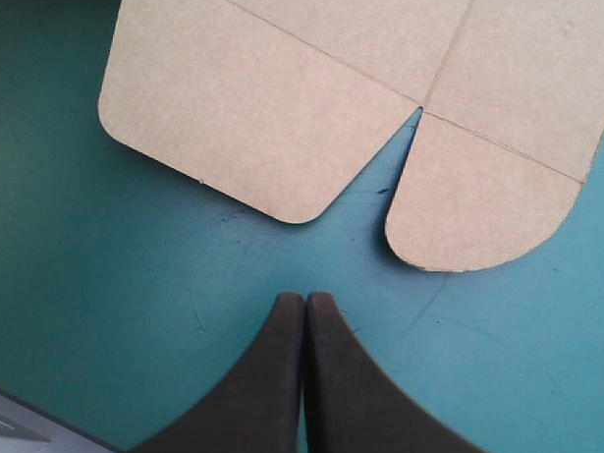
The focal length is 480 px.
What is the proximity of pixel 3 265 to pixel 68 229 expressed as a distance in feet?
0.125

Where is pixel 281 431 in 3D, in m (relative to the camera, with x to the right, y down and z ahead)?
(-0.003, 0.027, 0.066)

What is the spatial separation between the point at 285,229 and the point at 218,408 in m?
0.197

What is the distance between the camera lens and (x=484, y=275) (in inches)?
10.60

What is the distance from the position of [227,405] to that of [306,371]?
0.103 ft

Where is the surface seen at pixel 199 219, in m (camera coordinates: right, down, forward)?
(-0.056, -0.004, 0.267)

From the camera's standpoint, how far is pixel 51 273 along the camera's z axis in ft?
0.863

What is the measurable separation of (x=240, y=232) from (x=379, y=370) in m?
0.189

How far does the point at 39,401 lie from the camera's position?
25.7cm

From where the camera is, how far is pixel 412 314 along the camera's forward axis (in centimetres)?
26.6

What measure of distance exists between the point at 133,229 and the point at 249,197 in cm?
7.0

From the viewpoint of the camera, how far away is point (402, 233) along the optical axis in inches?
10.06

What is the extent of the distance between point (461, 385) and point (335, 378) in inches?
8.12

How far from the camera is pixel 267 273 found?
266 mm

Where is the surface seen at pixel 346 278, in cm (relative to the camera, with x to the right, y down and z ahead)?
(2.4, 2.8, 26.7)

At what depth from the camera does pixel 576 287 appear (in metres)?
0.270

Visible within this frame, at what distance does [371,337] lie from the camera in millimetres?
265

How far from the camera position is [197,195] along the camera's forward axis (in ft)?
0.881
